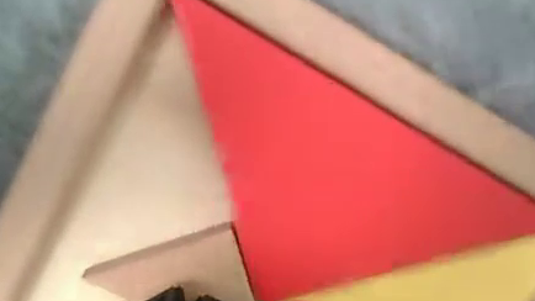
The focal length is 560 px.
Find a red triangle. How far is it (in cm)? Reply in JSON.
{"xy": [347, 195], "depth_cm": 11.9}
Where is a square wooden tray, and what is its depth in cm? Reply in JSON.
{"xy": [75, 202], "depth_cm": 12.3}
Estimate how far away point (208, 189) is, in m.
0.122
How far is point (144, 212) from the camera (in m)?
0.123
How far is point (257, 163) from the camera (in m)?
0.119
